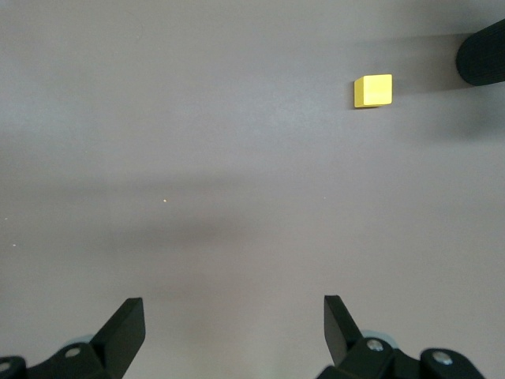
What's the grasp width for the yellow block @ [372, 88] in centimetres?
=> About 6.2 centimetres, judging by the image.
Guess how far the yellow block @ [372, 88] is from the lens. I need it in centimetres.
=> About 52.6 centimetres from the camera.
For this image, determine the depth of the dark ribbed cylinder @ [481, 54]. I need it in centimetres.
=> Maybe 50.8 centimetres.
